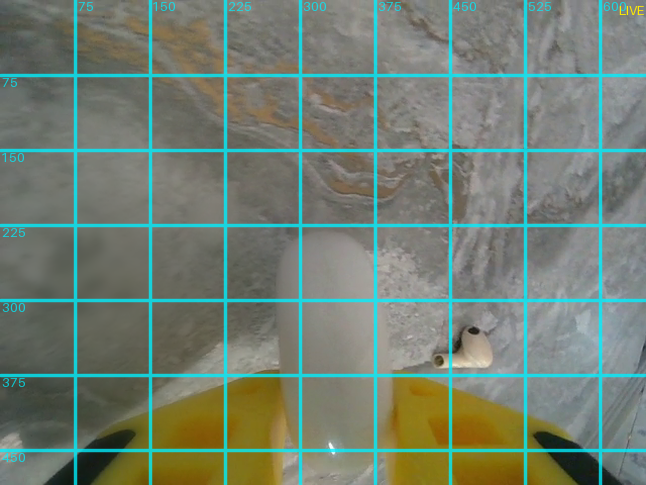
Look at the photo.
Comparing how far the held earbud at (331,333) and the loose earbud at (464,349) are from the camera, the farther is the loose earbud.
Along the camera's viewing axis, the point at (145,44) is 7.3 cm out.
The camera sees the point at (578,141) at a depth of 20.6 cm.
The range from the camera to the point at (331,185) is 11.0 cm.
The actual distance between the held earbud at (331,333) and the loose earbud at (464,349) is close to 12.9 cm.
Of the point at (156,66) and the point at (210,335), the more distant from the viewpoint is the point at (210,335).
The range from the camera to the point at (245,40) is 8.5 cm.
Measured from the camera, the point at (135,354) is 8.8 cm away.
